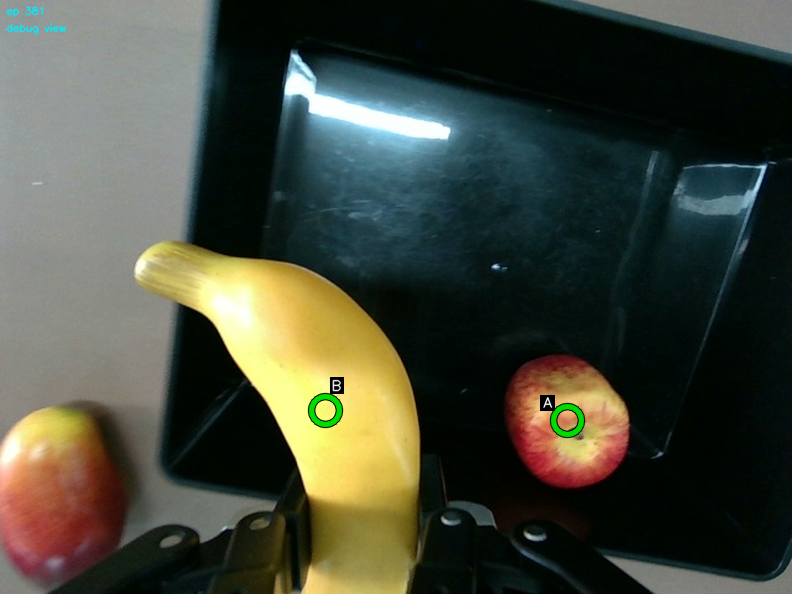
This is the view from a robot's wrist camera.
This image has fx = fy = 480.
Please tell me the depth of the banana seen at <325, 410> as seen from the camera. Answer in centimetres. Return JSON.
{"answer_cm": 12.3}
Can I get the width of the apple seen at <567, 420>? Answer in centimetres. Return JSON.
{"answer_cm": 6.9}
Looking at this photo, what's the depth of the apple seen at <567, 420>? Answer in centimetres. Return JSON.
{"answer_cm": 27.8}
